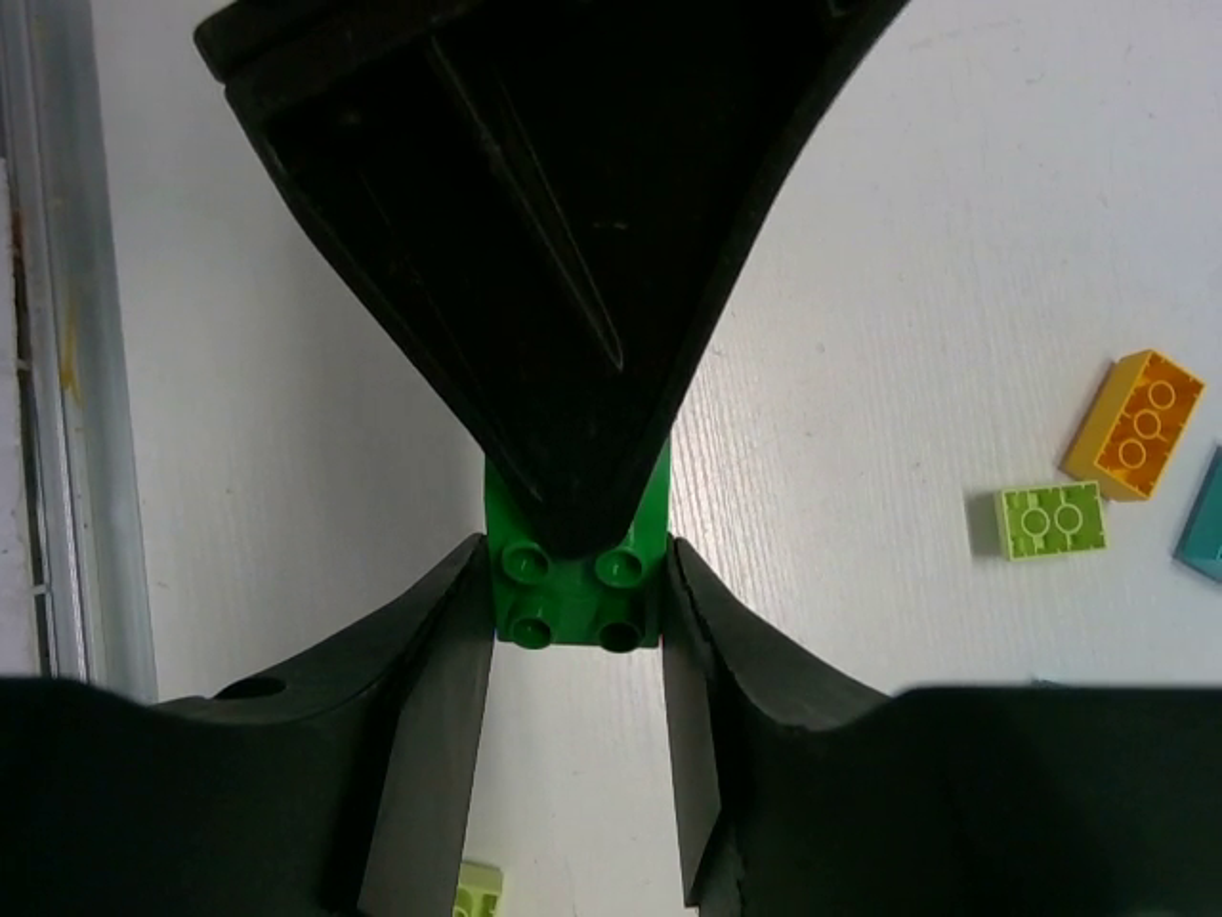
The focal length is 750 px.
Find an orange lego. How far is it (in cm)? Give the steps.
Position in the image: (1138, 415)
Endpoints: (1101, 489), (1169, 360)
Apparent size = √((1169 - 1101)² + (489 - 360)²) = 146 px
Real size ≈ 6.8 cm
Distance from the camera = focal length × real size / apparent size = 750 × 6.8 / 146 = 34.9 cm
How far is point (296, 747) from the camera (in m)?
0.052
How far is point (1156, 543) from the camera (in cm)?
35.7
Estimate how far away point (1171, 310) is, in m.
0.369
